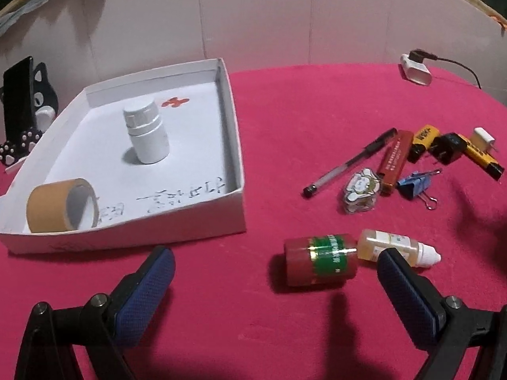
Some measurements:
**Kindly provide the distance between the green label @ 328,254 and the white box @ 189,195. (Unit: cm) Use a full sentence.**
A string stretched from the green label @ 328,254 to the white box @ 189,195 would measure 12.1 centimetres.

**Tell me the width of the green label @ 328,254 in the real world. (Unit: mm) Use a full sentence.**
The width across the green label @ 328,254 works out to 20 millimetres.

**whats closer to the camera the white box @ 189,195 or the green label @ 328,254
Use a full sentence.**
From the camera's viewpoint, the closer of the white box @ 189,195 and the green label @ 328,254 is the green label.

